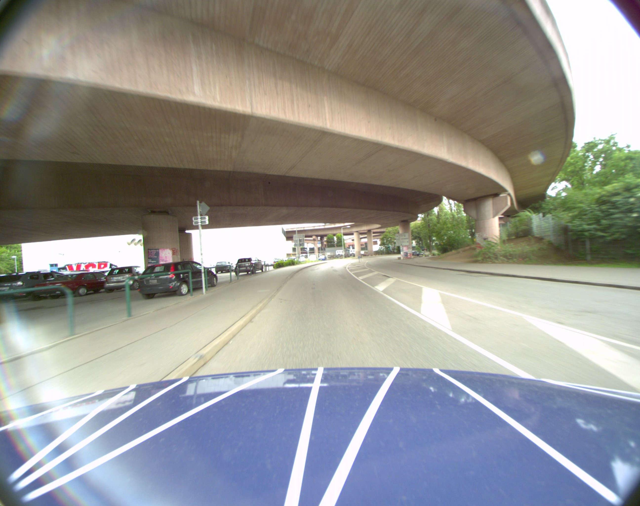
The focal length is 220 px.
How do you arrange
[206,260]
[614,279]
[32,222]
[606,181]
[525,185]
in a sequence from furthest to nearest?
1. [206,260]
2. [606,181]
3. [525,185]
4. [32,222]
5. [614,279]

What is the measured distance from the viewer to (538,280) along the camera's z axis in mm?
10257

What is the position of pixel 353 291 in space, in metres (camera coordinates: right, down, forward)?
(1.41, 1.57, 9.87)

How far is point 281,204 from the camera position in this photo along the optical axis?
1817 cm

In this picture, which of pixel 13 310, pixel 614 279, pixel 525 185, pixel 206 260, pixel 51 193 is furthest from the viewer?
pixel 206 260

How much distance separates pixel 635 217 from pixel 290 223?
2427cm

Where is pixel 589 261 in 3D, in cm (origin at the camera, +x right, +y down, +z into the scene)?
(1596, 34, 1339)

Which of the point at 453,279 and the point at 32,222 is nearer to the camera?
the point at 453,279

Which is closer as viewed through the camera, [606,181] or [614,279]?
[614,279]

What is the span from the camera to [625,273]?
10.1 meters

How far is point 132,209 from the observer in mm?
13764

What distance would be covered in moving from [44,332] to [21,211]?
11690 millimetres

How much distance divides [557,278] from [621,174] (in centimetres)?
4245

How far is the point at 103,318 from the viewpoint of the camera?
22.3 ft

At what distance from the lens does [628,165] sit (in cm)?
3126

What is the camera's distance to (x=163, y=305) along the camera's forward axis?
8.18 metres

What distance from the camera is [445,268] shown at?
60.8 ft

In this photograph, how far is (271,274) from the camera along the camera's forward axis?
61.5 feet

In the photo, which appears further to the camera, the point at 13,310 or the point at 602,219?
the point at 602,219

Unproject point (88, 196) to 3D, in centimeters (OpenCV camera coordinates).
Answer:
(-1337, -336, 1290)

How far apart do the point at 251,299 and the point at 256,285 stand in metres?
3.72

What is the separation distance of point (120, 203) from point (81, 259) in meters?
30.0

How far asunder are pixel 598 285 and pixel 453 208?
7020 centimetres
